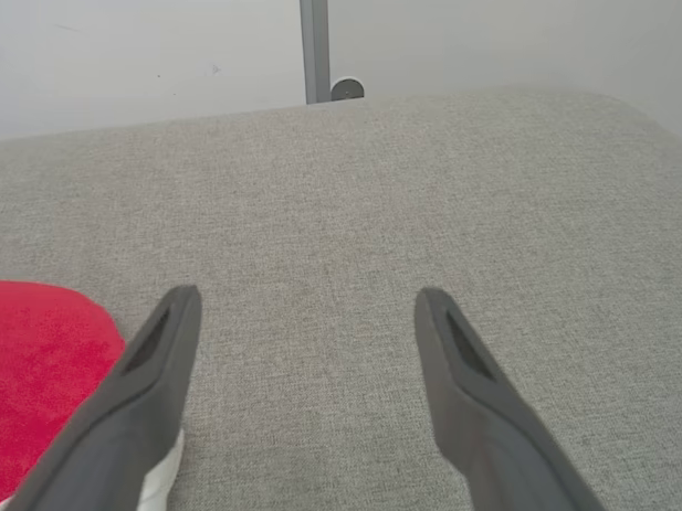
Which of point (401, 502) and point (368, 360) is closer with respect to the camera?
point (401, 502)

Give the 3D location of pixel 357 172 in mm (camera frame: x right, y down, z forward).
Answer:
(10, -52, 343)

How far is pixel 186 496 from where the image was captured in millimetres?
196

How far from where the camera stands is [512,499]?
71 mm

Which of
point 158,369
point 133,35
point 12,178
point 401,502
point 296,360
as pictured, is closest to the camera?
point 158,369

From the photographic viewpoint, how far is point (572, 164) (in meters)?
0.362

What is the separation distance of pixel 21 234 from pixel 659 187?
384 mm

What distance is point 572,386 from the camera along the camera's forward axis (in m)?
0.234

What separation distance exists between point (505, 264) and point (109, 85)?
0.498 metres

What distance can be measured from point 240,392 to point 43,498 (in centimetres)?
16.9

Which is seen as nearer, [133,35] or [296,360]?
[296,360]

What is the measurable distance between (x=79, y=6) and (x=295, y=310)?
46.2 centimetres

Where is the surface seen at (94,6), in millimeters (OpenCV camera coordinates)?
(-251, -255, 532)

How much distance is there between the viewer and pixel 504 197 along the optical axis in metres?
0.330

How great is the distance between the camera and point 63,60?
56.1 cm

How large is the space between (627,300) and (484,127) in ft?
0.571

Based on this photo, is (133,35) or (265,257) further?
(133,35)

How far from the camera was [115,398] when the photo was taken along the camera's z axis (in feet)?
0.244

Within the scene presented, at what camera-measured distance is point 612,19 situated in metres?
0.724

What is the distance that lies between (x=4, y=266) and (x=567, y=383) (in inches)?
11.03

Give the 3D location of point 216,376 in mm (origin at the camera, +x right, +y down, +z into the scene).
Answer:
(-54, 52, 230)

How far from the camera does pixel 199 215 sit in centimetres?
30.9

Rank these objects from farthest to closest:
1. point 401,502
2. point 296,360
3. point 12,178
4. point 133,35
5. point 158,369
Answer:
point 133,35, point 12,178, point 296,360, point 401,502, point 158,369
